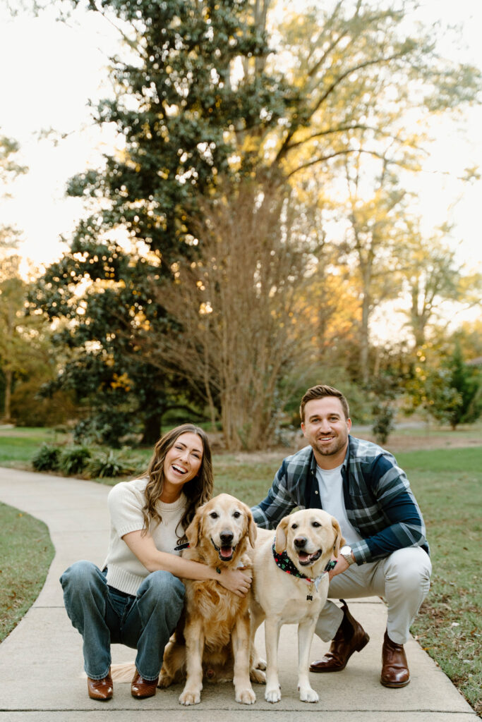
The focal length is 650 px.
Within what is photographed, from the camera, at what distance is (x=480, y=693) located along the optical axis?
314 centimetres

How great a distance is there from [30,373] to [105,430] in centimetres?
2066

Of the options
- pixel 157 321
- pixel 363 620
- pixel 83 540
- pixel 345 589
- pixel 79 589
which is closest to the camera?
pixel 79 589

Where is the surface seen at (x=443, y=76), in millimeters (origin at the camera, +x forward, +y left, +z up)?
(18812, -5881, 8269)

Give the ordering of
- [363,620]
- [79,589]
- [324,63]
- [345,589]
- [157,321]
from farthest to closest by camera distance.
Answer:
[324,63]
[157,321]
[363,620]
[345,589]
[79,589]

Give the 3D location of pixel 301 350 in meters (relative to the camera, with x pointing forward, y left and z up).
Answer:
(13.87, -1.30, 0.22)

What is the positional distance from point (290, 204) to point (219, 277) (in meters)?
2.61

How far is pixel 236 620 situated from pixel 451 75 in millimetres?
19243

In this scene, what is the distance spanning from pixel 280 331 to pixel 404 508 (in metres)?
10.1

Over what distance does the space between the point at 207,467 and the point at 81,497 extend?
6.30 m

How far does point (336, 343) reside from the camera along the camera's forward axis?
48.2 feet

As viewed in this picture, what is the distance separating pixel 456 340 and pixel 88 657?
102 feet

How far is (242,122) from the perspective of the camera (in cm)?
1703

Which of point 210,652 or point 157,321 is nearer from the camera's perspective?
point 210,652

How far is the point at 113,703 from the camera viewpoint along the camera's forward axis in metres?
3.07

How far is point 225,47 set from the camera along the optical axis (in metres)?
15.5

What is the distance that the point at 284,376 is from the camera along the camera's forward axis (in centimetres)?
1434

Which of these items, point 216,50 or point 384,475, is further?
point 216,50

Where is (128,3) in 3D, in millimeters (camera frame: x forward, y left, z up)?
(14422, 2514, 7957)

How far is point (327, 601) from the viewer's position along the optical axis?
3.62m

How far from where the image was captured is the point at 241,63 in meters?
20.1

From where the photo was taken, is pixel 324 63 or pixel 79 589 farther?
pixel 324 63

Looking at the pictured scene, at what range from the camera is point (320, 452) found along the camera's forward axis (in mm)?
3746
